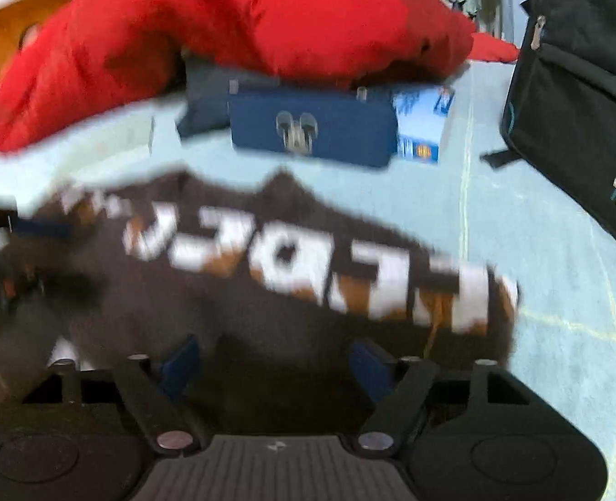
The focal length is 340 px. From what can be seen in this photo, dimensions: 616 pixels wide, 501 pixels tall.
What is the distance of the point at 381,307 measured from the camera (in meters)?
0.182

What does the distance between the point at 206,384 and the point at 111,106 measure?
0.689 meters

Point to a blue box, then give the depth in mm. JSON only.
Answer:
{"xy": [423, 123], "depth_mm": 338}

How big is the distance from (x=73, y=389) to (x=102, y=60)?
20.99 inches

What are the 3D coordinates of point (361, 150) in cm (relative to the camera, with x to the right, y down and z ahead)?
(5.3, -9.8, 32.3)

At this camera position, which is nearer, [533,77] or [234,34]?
[533,77]

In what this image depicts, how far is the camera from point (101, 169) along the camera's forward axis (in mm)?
420

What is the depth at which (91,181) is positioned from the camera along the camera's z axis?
399 millimetres

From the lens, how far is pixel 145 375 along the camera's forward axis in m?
0.081

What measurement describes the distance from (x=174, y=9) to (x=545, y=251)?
21.27 inches

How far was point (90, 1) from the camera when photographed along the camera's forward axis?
35.2 centimetres

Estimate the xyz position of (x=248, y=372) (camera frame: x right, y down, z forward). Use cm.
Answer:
(-3.0, 6.2, 16.3)

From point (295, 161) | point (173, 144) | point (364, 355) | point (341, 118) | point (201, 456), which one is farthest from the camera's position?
point (173, 144)

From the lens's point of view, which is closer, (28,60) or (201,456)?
(201,456)

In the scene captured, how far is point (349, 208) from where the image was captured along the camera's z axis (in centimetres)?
28.6

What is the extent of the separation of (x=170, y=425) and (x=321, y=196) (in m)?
0.263

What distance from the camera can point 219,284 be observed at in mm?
205

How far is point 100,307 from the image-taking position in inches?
7.84

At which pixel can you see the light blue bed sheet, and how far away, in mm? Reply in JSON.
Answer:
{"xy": [562, 269], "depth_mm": 219}
